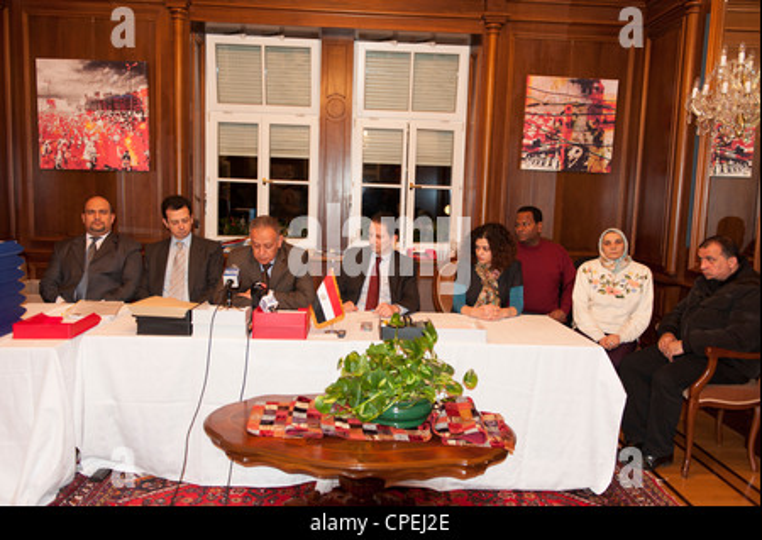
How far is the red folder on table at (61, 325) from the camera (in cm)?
244.3
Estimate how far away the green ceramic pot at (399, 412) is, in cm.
190.5
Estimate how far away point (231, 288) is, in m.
2.592
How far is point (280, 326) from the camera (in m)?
2.592
